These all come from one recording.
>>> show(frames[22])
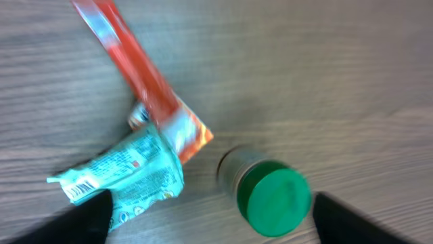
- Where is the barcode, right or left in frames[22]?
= left
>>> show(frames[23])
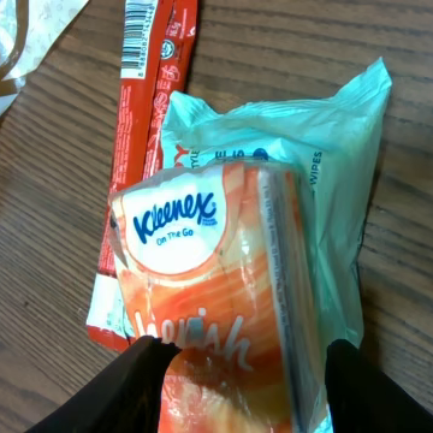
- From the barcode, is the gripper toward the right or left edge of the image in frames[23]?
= right
